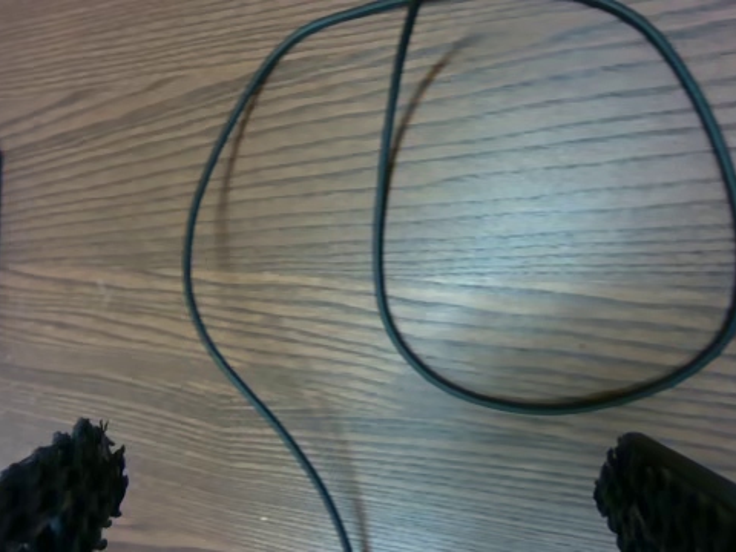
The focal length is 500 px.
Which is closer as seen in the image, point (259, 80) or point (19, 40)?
point (259, 80)

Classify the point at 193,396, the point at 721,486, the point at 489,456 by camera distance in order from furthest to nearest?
the point at 193,396, the point at 489,456, the point at 721,486

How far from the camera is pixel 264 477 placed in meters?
0.287

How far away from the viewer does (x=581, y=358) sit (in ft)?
0.736

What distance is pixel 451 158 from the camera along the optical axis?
245mm

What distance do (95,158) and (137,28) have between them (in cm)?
8.9

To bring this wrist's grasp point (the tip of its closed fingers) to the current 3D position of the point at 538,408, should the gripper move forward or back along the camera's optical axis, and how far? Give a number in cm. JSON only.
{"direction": "forward", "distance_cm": 13.2}

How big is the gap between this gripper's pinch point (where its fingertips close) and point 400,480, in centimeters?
17.8

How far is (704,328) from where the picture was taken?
207 millimetres

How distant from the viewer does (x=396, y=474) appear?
10.14 inches

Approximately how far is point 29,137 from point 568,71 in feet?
1.178

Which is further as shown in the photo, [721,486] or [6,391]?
[6,391]

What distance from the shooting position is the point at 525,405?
0.764 ft

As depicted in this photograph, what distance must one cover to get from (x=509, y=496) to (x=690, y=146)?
17.7 cm

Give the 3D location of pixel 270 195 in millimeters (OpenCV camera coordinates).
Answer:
(-55, -46, 283)

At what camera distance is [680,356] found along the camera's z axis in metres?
0.210

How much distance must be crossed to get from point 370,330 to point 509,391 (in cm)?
7.6

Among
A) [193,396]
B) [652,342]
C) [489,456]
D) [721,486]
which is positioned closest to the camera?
[721,486]

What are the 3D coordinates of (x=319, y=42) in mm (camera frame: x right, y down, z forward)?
(-26, -128, 271)

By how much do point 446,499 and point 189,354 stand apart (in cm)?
17.2

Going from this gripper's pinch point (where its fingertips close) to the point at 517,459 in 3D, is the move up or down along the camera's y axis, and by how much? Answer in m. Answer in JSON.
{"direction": "down", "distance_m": 0.053}

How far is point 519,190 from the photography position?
0.233 meters

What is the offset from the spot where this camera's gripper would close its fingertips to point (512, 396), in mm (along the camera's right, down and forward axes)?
(68, 23, 141)

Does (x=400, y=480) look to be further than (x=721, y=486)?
Yes

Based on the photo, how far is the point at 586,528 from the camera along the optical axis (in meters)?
0.225

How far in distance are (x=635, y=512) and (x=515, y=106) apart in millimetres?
193

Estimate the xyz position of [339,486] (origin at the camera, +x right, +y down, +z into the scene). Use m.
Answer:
(-0.015, 0.114, 0.269)
